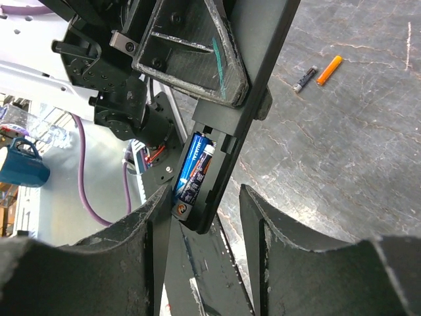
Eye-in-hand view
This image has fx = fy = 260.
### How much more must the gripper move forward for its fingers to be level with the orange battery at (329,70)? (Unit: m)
~0.225 m.

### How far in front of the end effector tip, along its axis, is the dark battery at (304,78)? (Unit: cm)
~23.0 cm.

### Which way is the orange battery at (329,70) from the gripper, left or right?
Right.

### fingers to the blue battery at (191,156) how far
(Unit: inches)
~0.9 in.

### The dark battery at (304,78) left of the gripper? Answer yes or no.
No.

